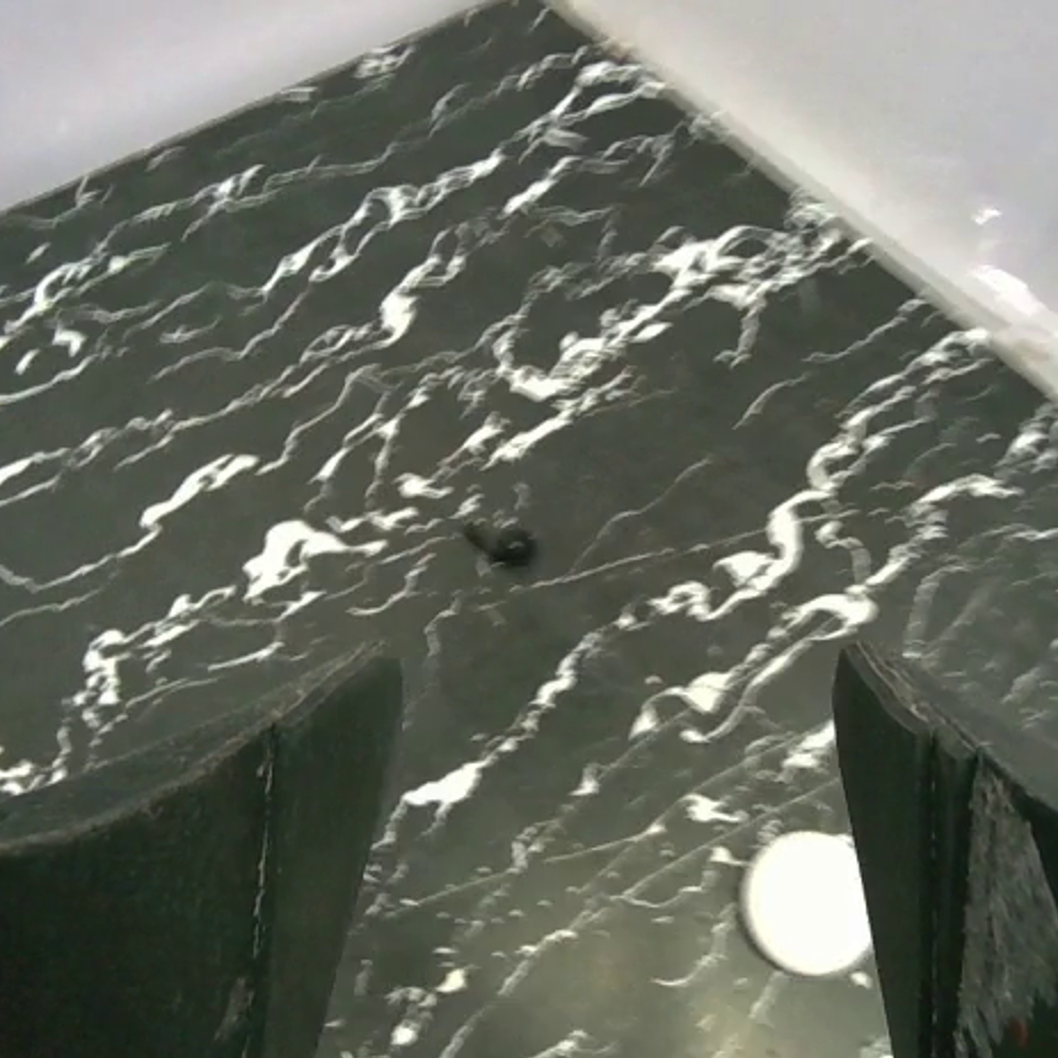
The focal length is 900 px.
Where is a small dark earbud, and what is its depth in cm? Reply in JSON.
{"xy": [510, 547], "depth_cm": 38.7}
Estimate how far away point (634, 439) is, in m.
0.43
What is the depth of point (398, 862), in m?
0.33
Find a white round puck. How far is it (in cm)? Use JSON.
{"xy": [805, 912], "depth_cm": 31.7}
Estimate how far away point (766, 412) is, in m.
0.44
